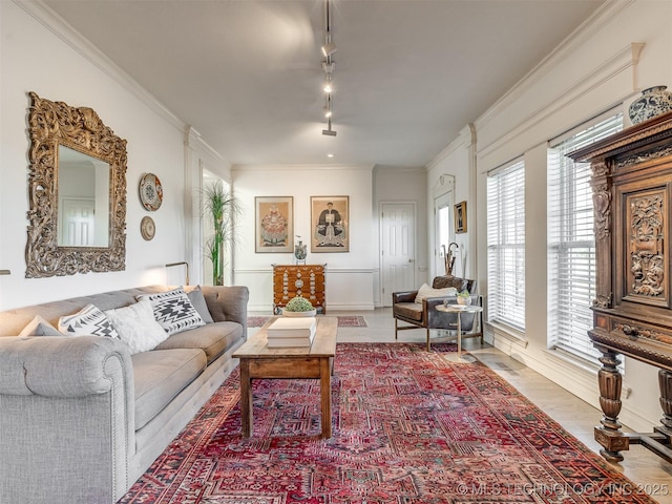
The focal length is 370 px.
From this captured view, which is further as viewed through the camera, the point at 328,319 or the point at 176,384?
the point at 328,319

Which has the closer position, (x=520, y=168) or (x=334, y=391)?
(x=334, y=391)

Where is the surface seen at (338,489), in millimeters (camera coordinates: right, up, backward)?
(12, -1115, -1732)

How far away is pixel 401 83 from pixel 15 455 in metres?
3.85

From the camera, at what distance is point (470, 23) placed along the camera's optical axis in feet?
8.78

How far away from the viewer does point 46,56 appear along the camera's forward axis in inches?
101

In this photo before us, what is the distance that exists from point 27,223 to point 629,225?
349 centimetres

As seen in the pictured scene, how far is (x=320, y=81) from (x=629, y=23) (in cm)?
238

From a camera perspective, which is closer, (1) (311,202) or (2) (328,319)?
(2) (328,319)

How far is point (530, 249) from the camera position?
3549mm

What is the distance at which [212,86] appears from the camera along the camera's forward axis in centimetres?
370

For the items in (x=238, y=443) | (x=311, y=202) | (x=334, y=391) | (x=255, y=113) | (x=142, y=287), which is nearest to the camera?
(x=238, y=443)

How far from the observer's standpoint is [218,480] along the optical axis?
1815 millimetres

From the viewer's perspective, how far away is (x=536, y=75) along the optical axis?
11.0ft

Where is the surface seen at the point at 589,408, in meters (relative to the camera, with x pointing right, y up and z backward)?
(1.80, -1.11, -2.62)

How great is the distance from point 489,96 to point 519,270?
190 centimetres

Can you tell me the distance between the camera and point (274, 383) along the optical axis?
314cm

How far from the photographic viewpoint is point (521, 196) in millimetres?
3812

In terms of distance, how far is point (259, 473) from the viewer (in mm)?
1870

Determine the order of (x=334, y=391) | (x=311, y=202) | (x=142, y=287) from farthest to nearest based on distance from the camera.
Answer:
(x=311, y=202) → (x=142, y=287) → (x=334, y=391)

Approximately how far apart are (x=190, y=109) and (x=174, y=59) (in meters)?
1.22

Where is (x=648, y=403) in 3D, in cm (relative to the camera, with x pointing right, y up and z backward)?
(186, -90, -220)

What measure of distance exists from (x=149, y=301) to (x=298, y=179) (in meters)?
4.60
